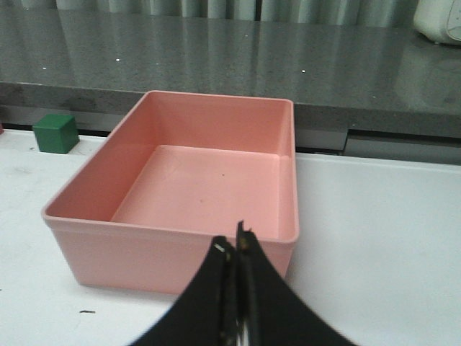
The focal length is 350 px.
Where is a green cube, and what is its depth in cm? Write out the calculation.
Position in the image: (56, 135)
Endpoints: (51, 114), (60, 153)
Apparent size = √((60 − 51)² + (153 − 114)²) = 40 px
Physical size ≈ 7.1 cm
Distance = focal length × physical size ÷ apparent size = 350 × 7.1 ÷ 40 = 62.1 cm
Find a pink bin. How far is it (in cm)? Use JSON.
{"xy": [192, 165], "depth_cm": 57.6}
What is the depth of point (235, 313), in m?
0.100
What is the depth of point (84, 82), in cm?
62.7
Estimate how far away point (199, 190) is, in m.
0.520
